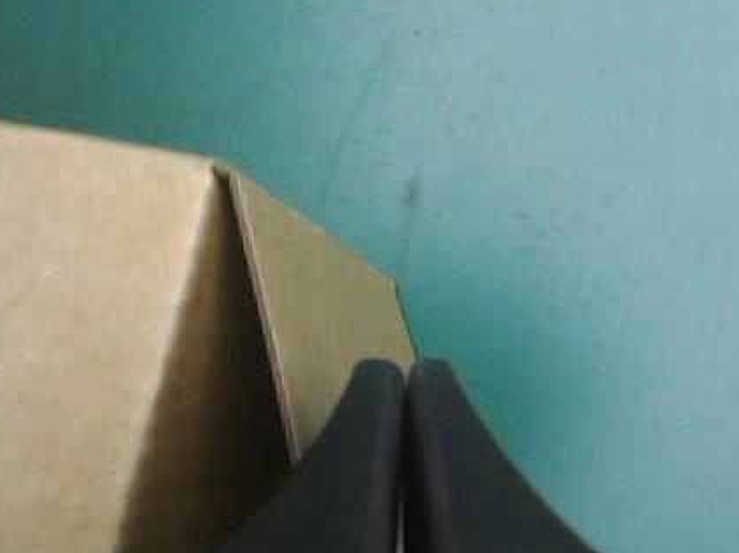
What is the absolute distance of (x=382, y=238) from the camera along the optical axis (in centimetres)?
30.5

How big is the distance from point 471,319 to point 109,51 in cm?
16.6

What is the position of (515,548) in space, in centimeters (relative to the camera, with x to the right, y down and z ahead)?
(1.3, 2.3, 7.7)

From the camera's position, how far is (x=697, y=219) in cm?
28.8

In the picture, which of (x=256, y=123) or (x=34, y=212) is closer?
(x=34, y=212)

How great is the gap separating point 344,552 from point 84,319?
5.1 centimetres

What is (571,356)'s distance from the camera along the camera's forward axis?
0.966ft

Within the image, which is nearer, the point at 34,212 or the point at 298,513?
the point at 298,513

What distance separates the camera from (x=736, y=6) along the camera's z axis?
11.27 inches

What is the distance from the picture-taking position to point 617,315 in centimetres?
29.2

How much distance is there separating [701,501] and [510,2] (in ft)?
0.589

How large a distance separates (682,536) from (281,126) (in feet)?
0.634

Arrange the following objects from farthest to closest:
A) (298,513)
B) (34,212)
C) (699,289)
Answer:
(699,289)
(34,212)
(298,513)

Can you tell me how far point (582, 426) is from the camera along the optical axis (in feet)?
0.964

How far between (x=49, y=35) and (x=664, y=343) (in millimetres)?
248

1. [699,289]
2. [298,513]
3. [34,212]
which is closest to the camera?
[298,513]

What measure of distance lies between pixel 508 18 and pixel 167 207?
21.6 cm

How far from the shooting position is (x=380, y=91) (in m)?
0.305

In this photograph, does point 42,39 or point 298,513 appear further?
point 42,39

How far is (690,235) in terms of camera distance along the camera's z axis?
0.288 metres

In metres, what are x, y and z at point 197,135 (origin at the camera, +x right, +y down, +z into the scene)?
(-0.063, -0.052, 0.316)

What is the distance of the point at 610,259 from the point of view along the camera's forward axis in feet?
0.959

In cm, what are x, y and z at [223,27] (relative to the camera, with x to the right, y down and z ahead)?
(-5.4, -9.2, 31.4)
